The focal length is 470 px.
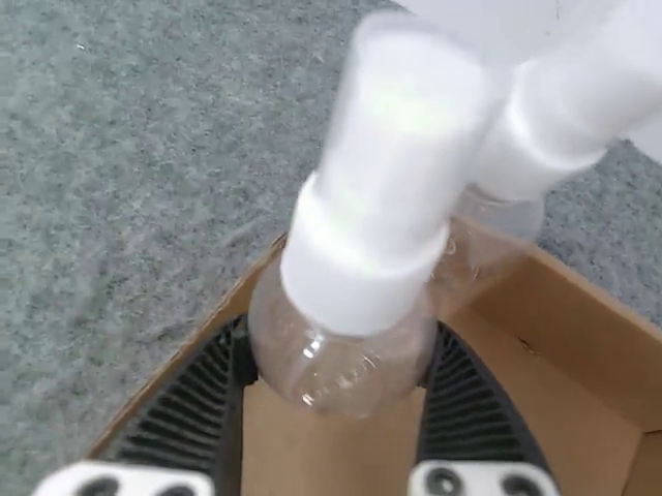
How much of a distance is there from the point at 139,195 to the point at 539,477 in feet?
0.761

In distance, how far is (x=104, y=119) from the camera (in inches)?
10.42

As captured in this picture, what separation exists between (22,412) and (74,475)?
0.496 ft

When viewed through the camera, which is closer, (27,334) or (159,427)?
(159,427)

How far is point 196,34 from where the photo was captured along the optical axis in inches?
12.24

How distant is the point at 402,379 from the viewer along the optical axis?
10.9 centimetres

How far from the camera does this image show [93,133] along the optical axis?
0.259m

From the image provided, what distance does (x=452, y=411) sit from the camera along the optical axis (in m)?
0.096

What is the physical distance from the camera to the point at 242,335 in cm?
11.4

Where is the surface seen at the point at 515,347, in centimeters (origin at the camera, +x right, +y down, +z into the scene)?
(9.1, 5.2, 24.4)

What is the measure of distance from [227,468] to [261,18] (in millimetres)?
317

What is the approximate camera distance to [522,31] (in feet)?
0.979

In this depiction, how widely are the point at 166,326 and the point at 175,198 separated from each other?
0.236 ft

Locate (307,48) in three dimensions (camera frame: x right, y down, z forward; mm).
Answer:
(-23, -139, 324)

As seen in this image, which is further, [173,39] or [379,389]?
[173,39]

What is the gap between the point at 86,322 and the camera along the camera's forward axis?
0.213m

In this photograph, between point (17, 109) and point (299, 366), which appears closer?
point (299, 366)

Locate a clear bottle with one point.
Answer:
(329, 377)
